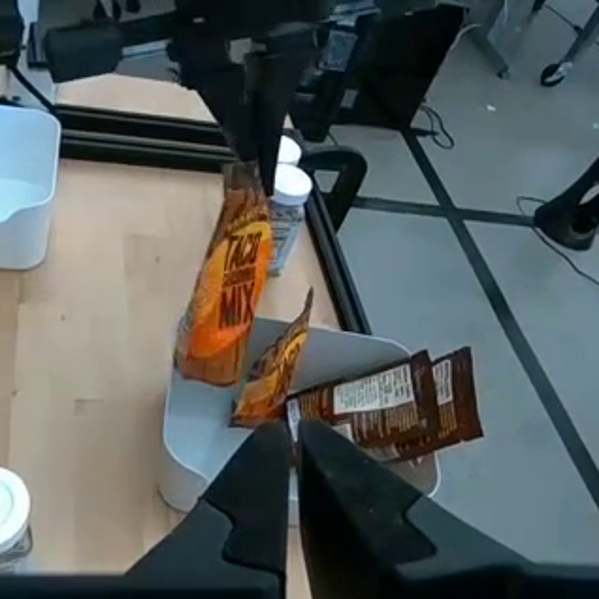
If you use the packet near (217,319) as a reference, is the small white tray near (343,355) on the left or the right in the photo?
Right.
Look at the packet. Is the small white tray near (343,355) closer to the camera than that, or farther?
Farther.
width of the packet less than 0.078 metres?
Yes.
